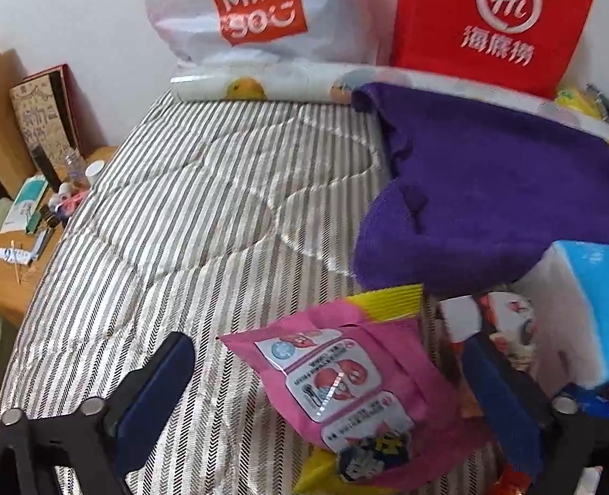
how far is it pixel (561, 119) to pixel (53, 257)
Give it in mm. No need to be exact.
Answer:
545 millimeters
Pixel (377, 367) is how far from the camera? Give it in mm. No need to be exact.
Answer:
104 millimeters
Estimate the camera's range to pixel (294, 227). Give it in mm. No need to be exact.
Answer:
230 millimeters
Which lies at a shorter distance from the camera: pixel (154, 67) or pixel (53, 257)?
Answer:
Pixel (53, 257)
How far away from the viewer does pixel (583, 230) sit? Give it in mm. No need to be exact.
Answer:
225 millimeters
